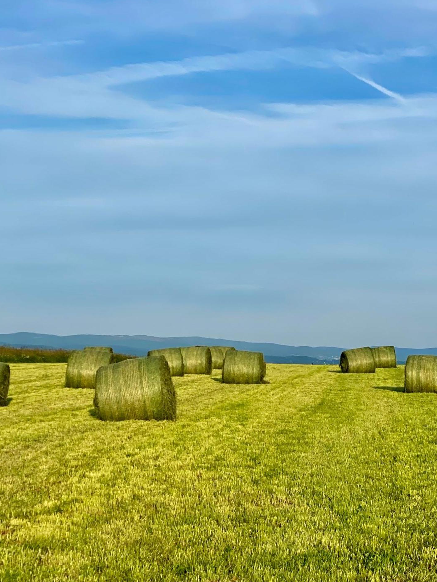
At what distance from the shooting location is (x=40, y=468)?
8884 mm

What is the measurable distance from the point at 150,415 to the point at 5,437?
3610mm

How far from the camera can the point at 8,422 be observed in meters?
14.0

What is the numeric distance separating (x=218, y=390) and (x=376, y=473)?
44.8ft

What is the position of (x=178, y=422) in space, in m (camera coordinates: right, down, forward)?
(-0.99, 3.25, 13.87)

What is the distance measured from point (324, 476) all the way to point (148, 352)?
70.7 feet

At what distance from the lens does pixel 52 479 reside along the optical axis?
26.9 ft

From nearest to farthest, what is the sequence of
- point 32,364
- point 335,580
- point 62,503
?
point 335,580 → point 62,503 → point 32,364

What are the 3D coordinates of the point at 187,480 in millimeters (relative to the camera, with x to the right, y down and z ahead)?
(-452, 2758, 8179)

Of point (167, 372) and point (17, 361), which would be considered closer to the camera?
point (167, 372)

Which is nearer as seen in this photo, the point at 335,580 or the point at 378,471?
the point at 335,580

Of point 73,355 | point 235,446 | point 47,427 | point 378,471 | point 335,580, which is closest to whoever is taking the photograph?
point 335,580

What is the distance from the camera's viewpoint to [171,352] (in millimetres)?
30186

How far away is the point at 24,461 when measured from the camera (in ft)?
31.0

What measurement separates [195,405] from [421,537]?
11.8m

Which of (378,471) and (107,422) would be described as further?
(107,422)

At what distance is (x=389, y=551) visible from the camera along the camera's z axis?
5743 millimetres

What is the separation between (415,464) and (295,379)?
19834 mm

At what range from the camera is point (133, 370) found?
14511 mm

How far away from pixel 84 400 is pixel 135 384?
505cm

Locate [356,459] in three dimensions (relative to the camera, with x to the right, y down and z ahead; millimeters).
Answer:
(2388, 2926, 9748)

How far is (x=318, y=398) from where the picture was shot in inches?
779

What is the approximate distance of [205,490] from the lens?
7.68 metres
